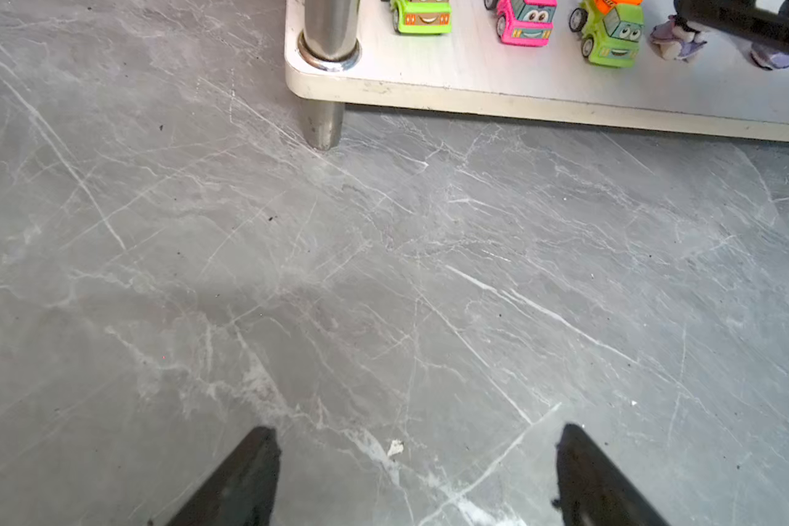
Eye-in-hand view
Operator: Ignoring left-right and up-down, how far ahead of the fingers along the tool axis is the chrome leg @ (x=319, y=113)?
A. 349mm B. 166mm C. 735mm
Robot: B
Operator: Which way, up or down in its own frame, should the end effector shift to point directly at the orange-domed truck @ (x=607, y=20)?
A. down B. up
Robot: B
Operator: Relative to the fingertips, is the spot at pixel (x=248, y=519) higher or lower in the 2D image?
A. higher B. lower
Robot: B
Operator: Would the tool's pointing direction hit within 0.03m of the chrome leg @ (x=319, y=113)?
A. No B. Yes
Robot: A
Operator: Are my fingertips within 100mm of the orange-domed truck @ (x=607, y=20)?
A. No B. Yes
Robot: A
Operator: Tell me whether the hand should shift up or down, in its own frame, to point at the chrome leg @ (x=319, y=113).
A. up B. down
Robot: A
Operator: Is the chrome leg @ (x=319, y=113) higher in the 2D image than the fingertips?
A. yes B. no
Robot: A
